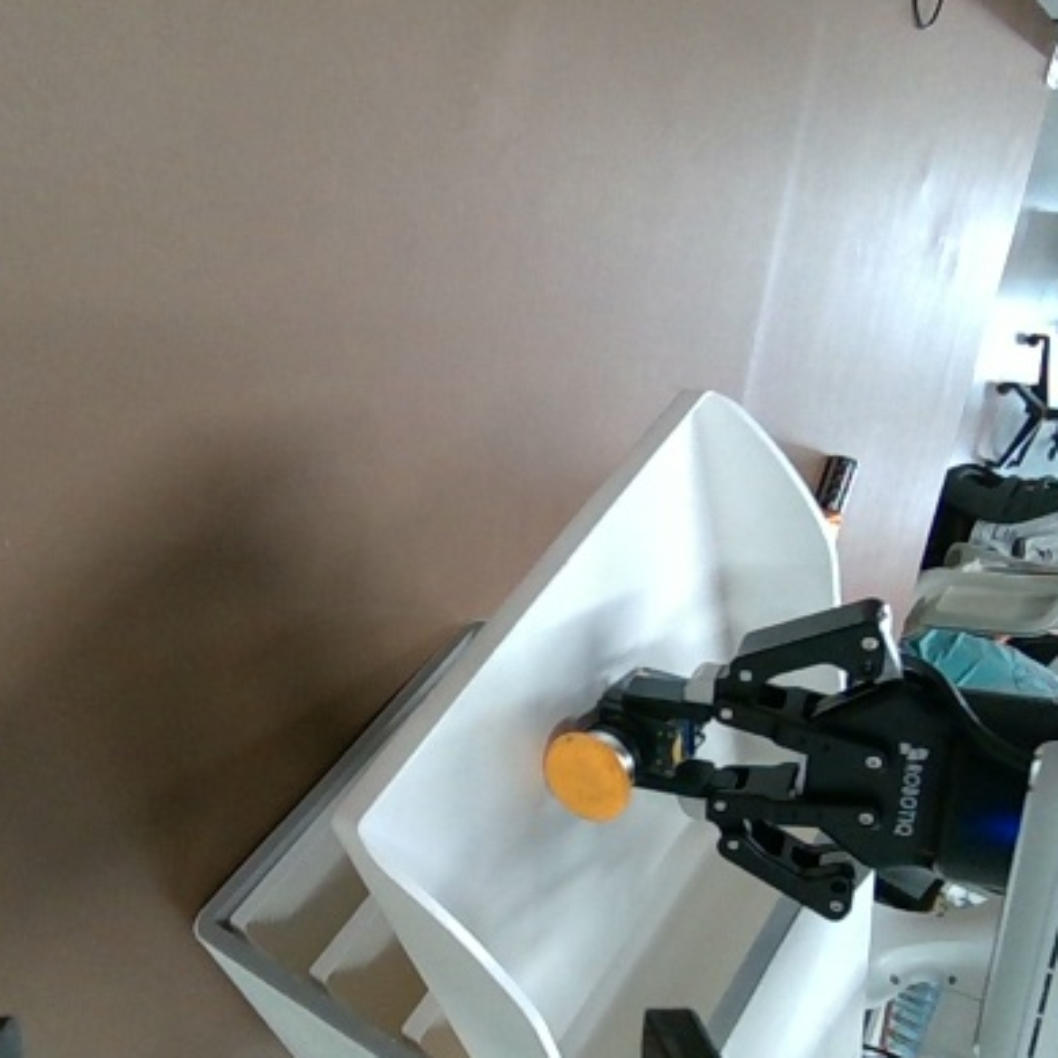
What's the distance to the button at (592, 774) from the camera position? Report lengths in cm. Approximately 42.0 cm.
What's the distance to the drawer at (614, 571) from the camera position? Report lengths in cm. Approximately 43.3 cm.
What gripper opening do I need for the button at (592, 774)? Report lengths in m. I'd say 0.036 m.
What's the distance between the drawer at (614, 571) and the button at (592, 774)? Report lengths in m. Around 0.084 m, point to point.
